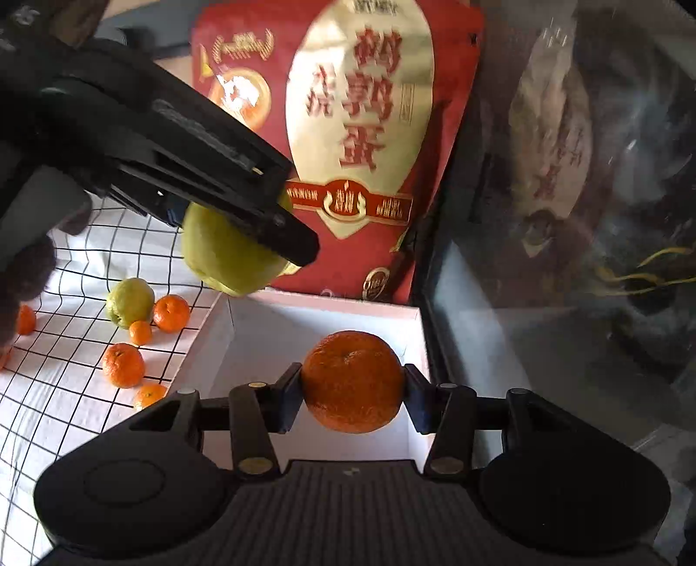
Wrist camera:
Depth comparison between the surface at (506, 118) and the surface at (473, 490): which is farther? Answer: the surface at (506, 118)
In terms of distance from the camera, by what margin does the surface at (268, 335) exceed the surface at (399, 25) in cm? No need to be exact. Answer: about 14 cm
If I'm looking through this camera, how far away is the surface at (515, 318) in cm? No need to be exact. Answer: about 22 cm
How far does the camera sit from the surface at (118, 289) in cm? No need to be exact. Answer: about 30 cm
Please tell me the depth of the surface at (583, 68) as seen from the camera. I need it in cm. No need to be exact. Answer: about 11 cm
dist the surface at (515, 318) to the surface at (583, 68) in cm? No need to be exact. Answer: about 18 cm
